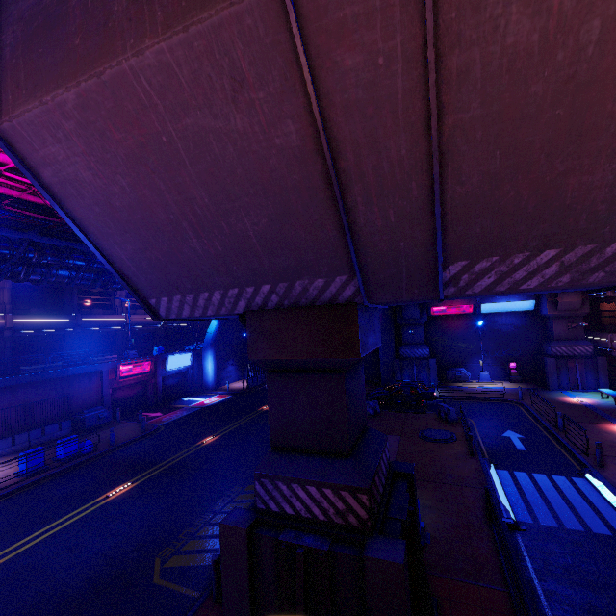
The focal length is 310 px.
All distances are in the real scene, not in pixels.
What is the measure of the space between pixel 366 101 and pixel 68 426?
2808 centimetres

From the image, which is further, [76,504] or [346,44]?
[76,504]

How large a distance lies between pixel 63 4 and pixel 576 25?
695cm

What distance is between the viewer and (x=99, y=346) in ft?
103

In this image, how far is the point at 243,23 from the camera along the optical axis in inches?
145

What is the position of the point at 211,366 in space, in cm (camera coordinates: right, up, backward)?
(-1090, -656, -3472)

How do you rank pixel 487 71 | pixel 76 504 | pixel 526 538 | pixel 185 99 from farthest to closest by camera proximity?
pixel 76 504, pixel 526 538, pixel 185 99, pixel 487 71

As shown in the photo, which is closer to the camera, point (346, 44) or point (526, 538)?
point (346, 44)

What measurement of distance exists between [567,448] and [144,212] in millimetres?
21007

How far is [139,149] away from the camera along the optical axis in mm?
5113

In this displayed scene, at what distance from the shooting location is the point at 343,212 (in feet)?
16.4

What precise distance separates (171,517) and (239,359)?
2834cm

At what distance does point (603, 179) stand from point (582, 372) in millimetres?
29649

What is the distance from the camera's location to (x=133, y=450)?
62.0ft

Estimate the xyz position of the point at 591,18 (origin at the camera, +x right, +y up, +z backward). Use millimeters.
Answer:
(2820, 2878, -3064)

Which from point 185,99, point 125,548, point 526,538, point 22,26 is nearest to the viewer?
point 185,99

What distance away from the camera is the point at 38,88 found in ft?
16.3

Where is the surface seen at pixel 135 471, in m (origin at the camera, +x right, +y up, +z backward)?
(-9.06, -8.56, -16.16)

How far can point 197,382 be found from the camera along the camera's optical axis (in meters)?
35.1

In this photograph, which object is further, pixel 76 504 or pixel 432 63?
pixel 76 504

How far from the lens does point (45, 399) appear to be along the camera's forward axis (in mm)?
21141

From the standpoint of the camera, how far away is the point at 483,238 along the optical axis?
486 cm

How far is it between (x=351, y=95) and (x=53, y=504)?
18751 millimetres
